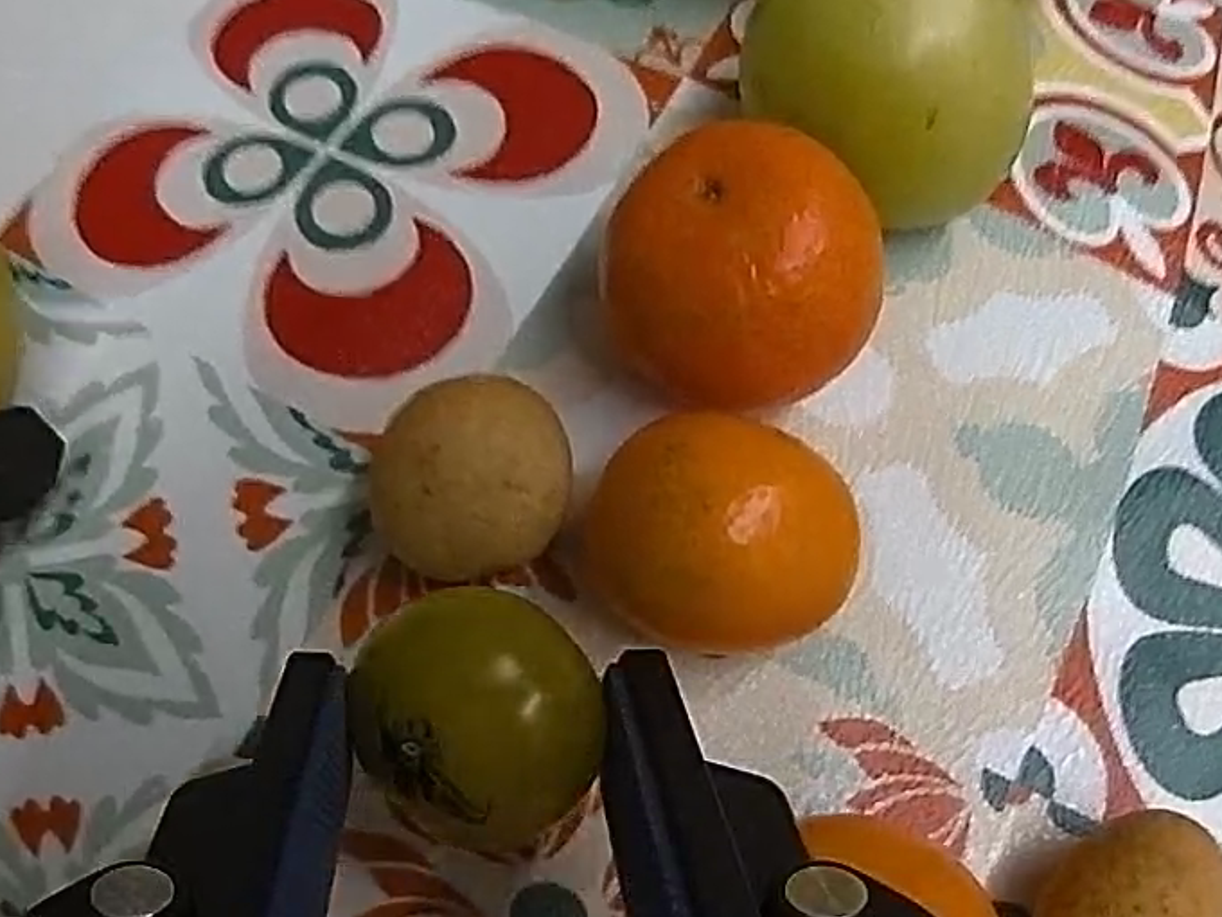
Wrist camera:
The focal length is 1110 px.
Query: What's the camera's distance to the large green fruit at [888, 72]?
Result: 0.151 m.
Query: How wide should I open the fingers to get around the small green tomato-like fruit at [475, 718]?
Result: 0.029 m.
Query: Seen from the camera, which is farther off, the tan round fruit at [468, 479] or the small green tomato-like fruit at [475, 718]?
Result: The tan round fruit.
